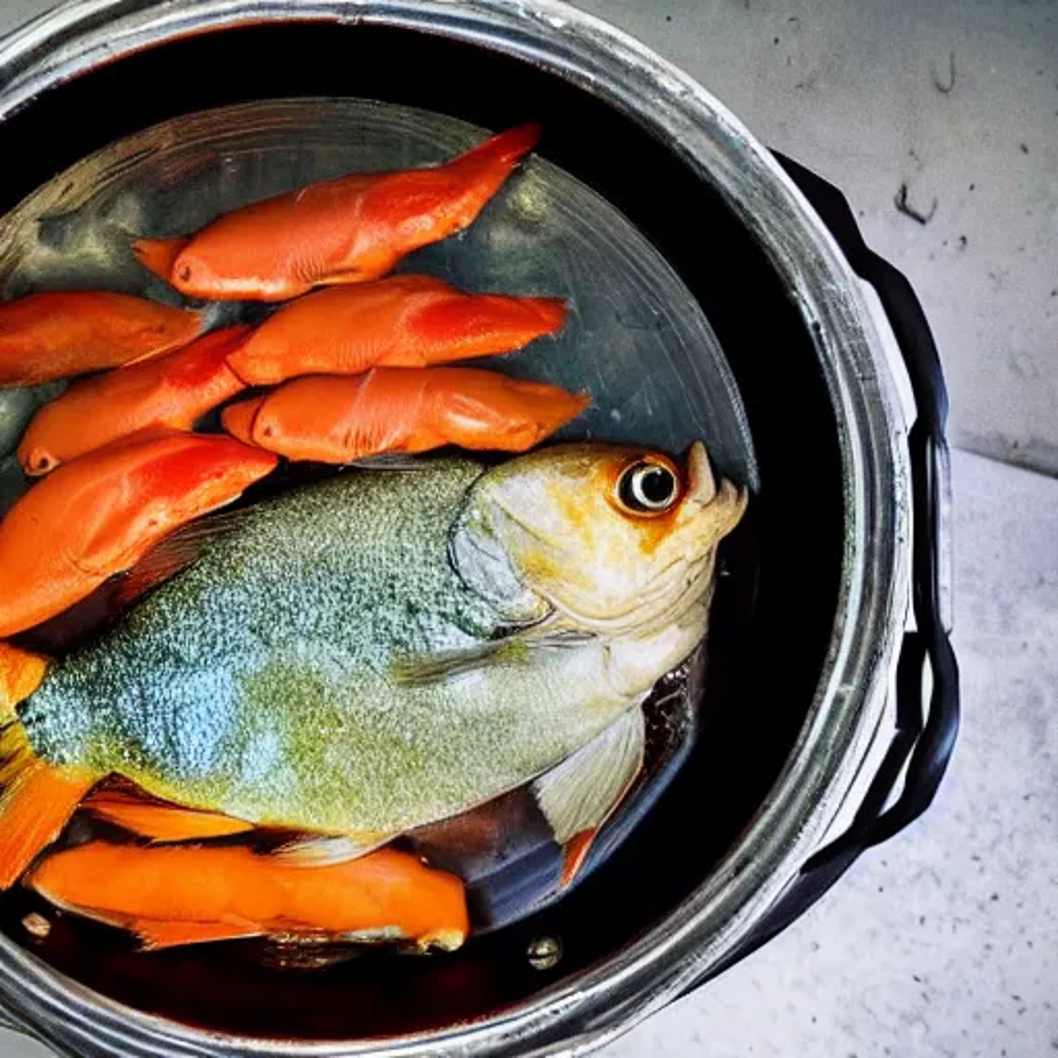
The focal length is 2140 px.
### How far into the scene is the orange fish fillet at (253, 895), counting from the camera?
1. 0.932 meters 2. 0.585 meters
2.

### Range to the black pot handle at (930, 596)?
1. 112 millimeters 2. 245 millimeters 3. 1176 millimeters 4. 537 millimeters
4.

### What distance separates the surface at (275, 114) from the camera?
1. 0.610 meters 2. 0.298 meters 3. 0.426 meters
1.

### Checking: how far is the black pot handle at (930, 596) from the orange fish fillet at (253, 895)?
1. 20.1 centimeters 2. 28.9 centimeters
1.

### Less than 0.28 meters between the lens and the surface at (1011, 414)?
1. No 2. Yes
1.

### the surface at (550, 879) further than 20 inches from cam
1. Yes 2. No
1.

